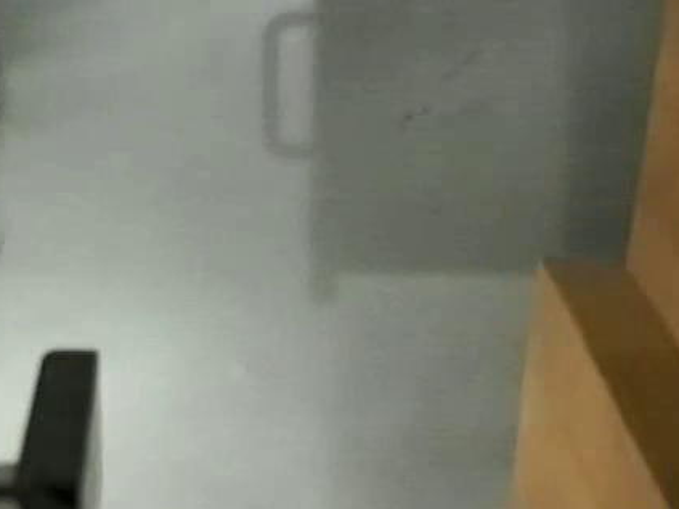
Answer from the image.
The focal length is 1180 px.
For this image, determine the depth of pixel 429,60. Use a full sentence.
Pixel 429,60 is at a depth of 1.029 metres.
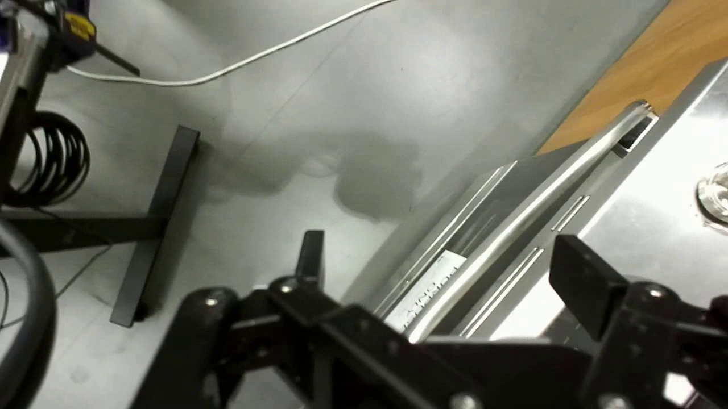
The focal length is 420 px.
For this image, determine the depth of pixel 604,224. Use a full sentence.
Pixel 604,224 is at a depth of 0.403 metres.
